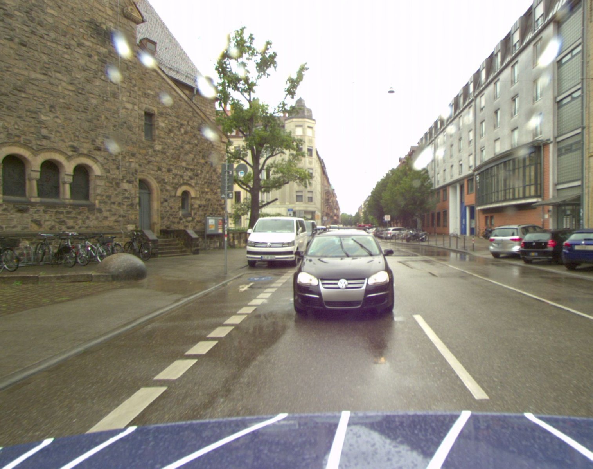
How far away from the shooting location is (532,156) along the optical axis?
79.3ft

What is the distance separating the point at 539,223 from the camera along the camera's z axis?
24111 mm

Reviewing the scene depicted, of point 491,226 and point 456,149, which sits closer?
point 491,226

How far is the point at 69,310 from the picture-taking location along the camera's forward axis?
7749 millimetres

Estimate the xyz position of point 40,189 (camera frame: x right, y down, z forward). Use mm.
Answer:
(-9039, -1638, 14416)

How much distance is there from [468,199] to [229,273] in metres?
35.7

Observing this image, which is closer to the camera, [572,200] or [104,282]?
[104,282]

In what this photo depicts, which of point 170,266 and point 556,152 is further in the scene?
point 556,152

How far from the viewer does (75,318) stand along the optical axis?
7024mm

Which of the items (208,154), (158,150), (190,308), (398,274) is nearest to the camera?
(190,308)

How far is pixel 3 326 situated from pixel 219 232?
1552 centimetres

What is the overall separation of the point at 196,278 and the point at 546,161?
24670 millimetres

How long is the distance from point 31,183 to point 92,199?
2035mm

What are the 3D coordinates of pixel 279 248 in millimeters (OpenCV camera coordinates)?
(-495, 496, 13252)

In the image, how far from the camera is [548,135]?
22722mm

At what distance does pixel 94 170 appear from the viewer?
1552cm

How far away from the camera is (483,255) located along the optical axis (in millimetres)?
18939

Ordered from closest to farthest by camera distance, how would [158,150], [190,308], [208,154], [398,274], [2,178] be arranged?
[190,308] < [398,274] < [2,178] < [158,150] < [208,154]

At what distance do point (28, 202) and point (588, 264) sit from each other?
19120 millimetres

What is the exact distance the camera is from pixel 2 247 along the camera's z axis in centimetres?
1163

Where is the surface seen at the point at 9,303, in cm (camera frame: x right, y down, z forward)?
(-578, 142, 832)

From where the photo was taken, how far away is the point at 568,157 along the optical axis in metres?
20.9

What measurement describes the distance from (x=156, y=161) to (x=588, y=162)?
2398cm
